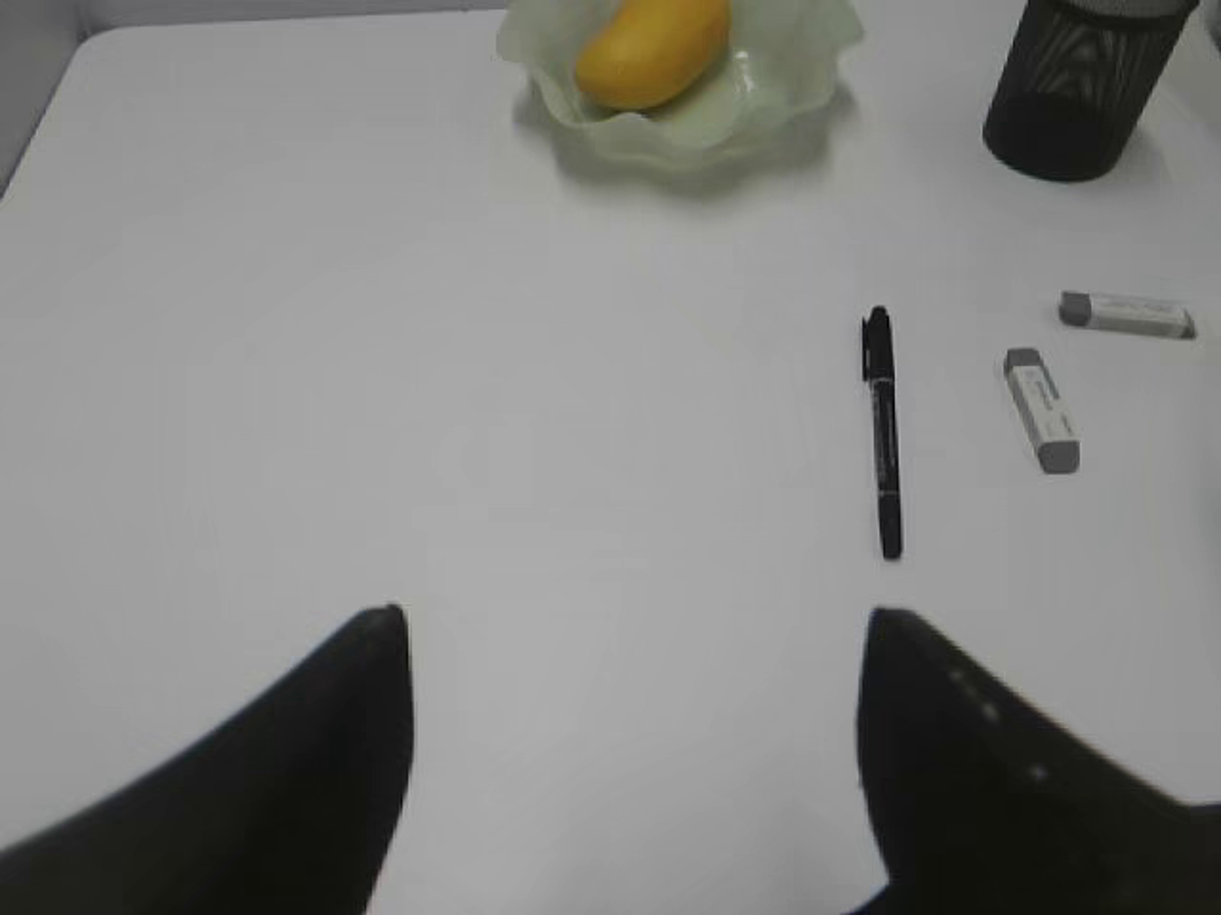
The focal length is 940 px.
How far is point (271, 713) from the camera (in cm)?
9.0
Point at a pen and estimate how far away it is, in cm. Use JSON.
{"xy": [874, 328], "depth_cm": 46.2}
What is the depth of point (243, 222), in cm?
52.5
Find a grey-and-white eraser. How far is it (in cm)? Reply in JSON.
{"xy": [1036, 395], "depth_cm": 43.3}
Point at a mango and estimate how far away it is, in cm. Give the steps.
Pixel: (655, 48)
Edge pixels: (580, 55), (720, 55)
Apparent size = 720 - 580 = 140 px
True size ≈ 8.9 cm
Distance from the camera = focal length · true size / apparent size = 940 · 8.9 / 140 = 59.8 cm
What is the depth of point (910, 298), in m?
0.486
